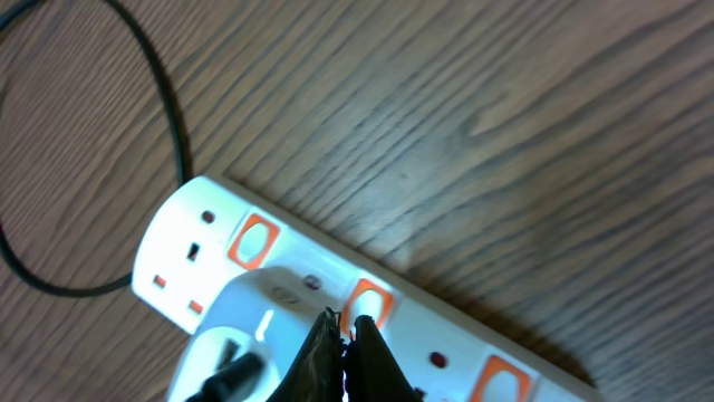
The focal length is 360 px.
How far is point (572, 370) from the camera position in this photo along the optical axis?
0.14 metres

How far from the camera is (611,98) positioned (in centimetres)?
13.4

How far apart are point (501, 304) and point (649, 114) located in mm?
90

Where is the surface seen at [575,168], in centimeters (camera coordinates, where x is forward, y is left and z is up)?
(13.8, -8.5, 1.2)

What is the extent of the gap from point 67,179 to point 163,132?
0.08 m

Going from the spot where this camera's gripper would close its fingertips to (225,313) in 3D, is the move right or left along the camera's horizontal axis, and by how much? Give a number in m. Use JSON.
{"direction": "left", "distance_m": 0.043}

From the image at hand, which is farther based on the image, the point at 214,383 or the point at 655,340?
the point at 655,340

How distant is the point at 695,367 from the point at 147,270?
0.22 metres

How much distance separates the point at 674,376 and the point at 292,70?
19.6 cm

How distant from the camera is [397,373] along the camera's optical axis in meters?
0.06

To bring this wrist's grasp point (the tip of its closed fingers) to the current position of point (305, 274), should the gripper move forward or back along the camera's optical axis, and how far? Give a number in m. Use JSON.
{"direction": "forward", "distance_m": 0.052}

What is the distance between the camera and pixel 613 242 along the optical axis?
0.445 feet

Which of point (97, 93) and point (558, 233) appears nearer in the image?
point (558, 233)

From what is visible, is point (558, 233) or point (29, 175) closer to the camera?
point (558, 233)

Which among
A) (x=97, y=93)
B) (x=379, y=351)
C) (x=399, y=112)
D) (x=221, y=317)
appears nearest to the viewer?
(x=379, y=351)

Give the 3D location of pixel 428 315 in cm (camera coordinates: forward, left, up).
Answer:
(13.7, -2.9, -4.4)

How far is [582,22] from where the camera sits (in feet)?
0.45

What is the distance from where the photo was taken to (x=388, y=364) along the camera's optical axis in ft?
0.21

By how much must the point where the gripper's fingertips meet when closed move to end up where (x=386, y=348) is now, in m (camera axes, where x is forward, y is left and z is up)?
(-0.022, -0.007, 0.005)

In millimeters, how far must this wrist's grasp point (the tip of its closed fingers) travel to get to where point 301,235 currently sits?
64

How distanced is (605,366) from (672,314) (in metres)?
0.03

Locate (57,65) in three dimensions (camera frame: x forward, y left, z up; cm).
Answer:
(21.3, 17.6, 8.0)

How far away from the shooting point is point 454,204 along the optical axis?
152mm

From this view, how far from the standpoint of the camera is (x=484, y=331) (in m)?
0.14

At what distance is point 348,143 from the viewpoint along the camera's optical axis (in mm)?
164

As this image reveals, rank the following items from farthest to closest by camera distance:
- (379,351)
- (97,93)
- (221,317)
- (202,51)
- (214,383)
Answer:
(97,93) → (202,51) → (221,317) → (214,383) → (379,351)

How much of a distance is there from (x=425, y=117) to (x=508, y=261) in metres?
0.07
